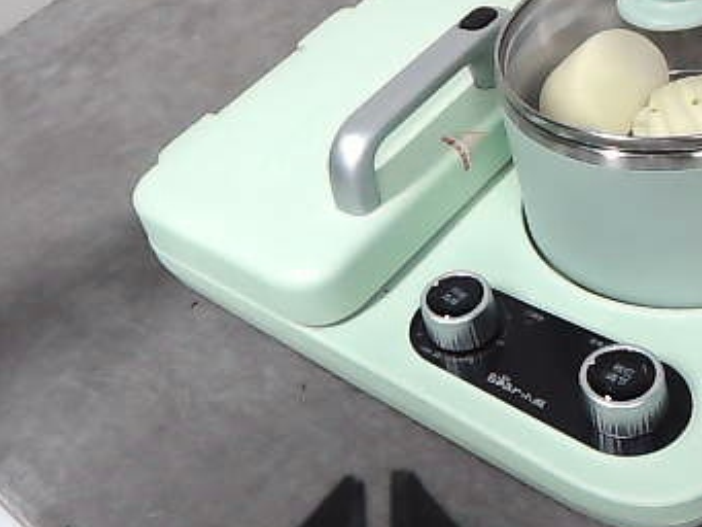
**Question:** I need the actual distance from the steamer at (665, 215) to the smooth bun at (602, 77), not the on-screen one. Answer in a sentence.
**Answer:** From the steamer at (665, 215) to the smooth bun at (602, 77) it is 8.9 centimeters.

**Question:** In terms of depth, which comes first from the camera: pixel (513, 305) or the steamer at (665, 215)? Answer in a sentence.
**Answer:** Comparing how far pixel (513, 305) and the steamer at (665, 215) are from the camera, the nearer is the steamer at (665, 215).

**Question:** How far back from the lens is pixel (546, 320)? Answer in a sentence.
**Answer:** The distance from the camera to pixel (546, 320) is 41.5 centimeters.

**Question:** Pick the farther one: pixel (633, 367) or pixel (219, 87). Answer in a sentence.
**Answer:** In terms of distance to the camera, between pixel (633, 367) and pixel (219, 87) the larger belongs to pixel (219, 87).

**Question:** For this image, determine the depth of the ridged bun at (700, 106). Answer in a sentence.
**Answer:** From the viewpoint of this photo, the ridged bun at (700, 106) is 39.0 centimeters away.

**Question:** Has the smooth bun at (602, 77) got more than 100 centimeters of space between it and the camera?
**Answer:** No.

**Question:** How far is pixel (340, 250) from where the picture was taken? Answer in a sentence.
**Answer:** The range from the camera to pixel (340, 250) is 44.2 centimeters.

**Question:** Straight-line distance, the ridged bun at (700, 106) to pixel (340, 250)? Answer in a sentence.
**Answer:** The distance separating the ridged bun at (700, 106) and pixel (340, 250) is roughly 17.2 centimeters.

